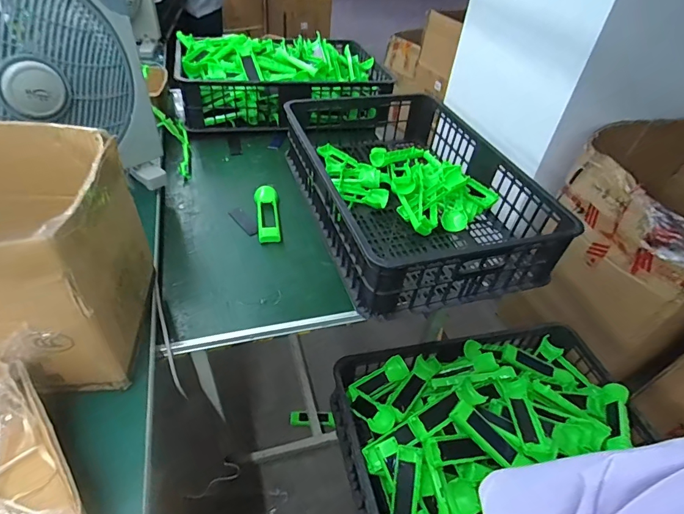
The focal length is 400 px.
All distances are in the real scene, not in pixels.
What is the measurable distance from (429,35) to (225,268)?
2.162m

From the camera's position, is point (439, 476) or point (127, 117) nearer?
point (439, 476)

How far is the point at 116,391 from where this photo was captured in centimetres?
51.6

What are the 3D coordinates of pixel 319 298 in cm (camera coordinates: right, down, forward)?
(-4.1, 7.3, 70.4)

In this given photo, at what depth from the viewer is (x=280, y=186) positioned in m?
0.941

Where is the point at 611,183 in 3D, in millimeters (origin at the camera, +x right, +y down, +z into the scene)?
(795, -218, 1187)

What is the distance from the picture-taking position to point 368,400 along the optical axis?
83.9 cm

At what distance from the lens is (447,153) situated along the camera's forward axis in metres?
1.050

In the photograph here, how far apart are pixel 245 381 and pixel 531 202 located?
1.060m

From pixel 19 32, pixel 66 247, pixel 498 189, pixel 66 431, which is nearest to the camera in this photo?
pixel 66 247

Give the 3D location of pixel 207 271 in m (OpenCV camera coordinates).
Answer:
(-0.248, 0.026, 0.739)

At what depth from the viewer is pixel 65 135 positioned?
1.597 ft

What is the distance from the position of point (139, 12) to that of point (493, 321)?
1.773 metres

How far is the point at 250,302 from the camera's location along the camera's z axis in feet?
2.281

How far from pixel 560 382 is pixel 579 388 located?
0.061 meters

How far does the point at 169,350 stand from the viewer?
1.998ft

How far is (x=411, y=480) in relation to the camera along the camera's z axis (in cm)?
69.5

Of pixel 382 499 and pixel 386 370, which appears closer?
pixel 382 499

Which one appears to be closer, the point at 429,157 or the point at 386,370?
the point at 386,370

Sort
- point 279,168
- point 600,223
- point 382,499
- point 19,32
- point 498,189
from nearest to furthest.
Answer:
1. point 19,32
2. point 382,499
3. point 498,189
4. point 279,168
5. point 600,223

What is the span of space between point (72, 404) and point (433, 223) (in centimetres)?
67.6

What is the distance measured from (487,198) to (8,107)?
887mm

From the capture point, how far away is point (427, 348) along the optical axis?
3.122ft
